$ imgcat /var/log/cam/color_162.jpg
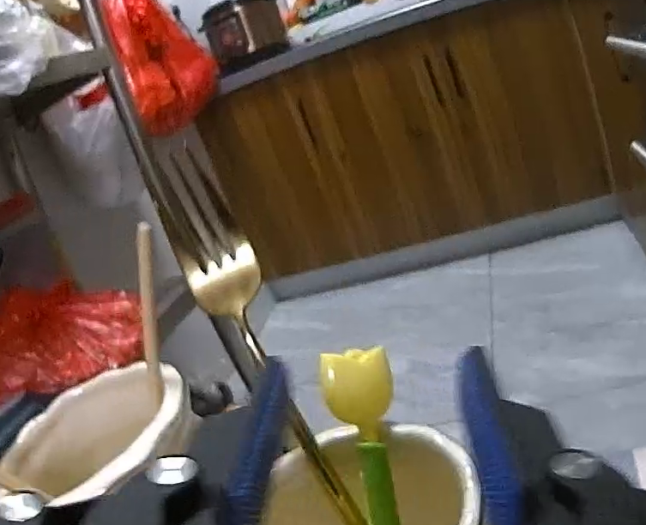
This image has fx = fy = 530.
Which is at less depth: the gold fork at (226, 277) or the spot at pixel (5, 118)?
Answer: The gold fork at (226, 277).
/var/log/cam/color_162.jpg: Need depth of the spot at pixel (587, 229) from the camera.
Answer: 58.1 inches.
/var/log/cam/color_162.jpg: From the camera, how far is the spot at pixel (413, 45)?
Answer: 54.1 inches.
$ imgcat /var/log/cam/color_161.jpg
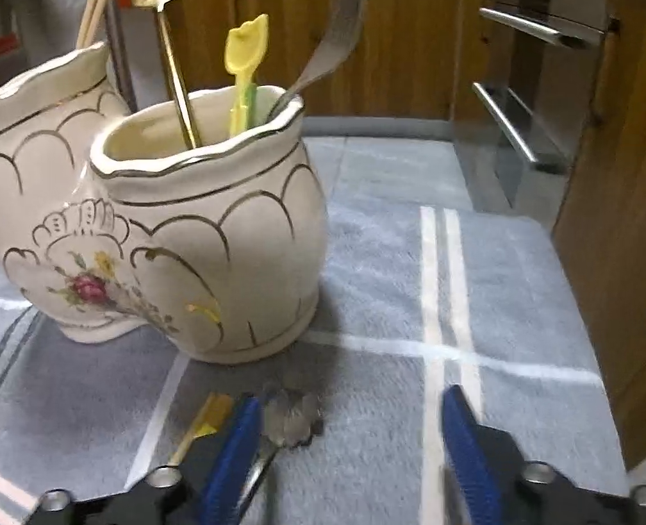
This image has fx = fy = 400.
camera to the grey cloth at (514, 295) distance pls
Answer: 7.2 inches.
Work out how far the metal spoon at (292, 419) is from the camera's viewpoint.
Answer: 5.4 inches.
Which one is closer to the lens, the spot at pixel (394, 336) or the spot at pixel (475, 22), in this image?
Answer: The spot at pixel (394, 336).
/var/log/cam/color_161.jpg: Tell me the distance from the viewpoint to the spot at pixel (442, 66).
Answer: 52.7 inches.
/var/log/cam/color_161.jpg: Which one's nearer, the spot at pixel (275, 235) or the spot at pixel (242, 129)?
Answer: The spot at pixel (275, 235).
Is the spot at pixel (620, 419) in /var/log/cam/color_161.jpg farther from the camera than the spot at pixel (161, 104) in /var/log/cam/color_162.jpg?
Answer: No.
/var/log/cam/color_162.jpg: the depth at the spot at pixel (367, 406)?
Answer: 6.2 inches.
